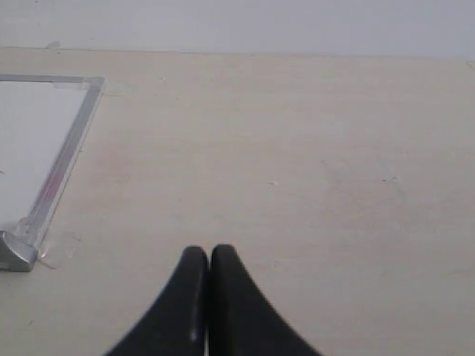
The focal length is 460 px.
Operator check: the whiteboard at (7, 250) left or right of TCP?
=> That's left.
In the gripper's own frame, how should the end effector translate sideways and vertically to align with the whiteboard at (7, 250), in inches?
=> Shift 5 inches to the left and 4 inches down.
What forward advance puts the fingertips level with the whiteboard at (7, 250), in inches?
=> The whiteboard at (7, 250): 7 inches.
